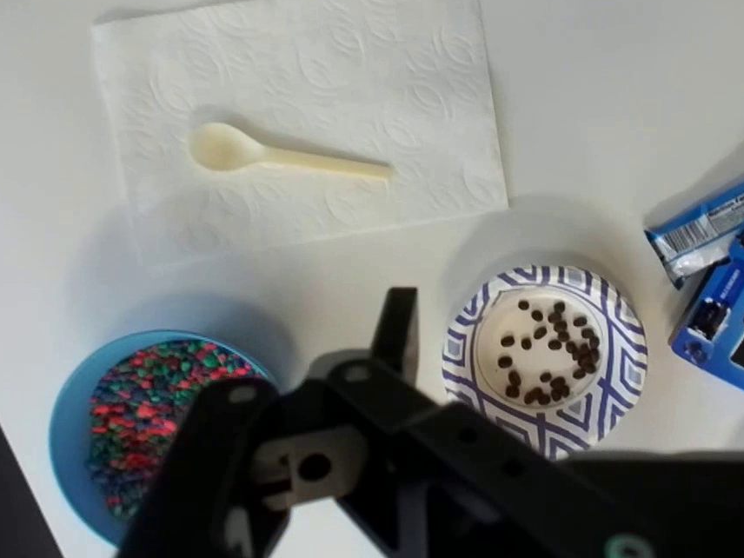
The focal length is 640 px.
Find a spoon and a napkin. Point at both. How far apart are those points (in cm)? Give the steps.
Spoon: pixel (298, 161), depth: about 47.6 cm
Napkin: pixel (288, 63), depth: about 47.1 cm
Difference in the image plane: about 7.1 cm
Depth difference = 47.6 - 47.1 = 0.5 cm
Distance = sqrt(difference in the image plane^2 + depth difference^2) = sqrt(7.1^2 + 0.5^2) = 7.1 cm
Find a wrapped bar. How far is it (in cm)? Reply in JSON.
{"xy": [711, 229], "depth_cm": 46.1}
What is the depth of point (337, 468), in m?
0.116
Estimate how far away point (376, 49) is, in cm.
46.9
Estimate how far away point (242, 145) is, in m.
0.476
